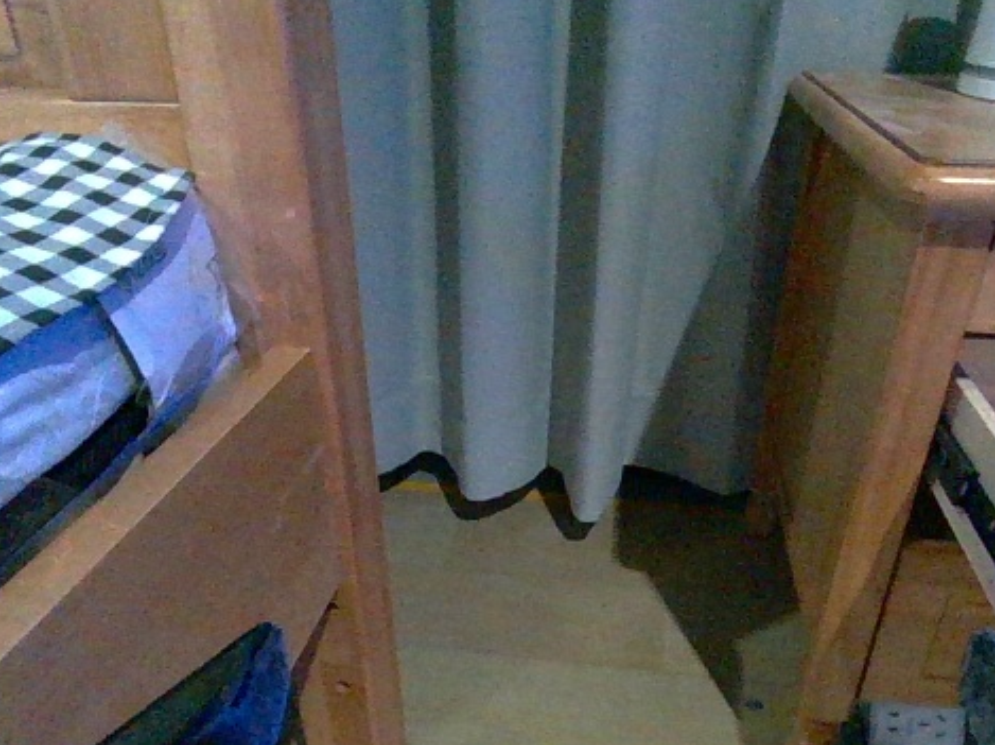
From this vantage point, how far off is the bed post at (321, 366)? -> 45.9 cm
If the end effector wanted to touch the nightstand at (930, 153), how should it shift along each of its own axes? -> right by 18.7 cm, up by 0.1 cm, forward by 37.5 cm
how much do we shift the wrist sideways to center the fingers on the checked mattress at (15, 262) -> left by 20.7 cm
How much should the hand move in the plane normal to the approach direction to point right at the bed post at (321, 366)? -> left by 12.9 cm, down by 10.5 cm
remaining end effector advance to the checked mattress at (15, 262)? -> 23.7 cm
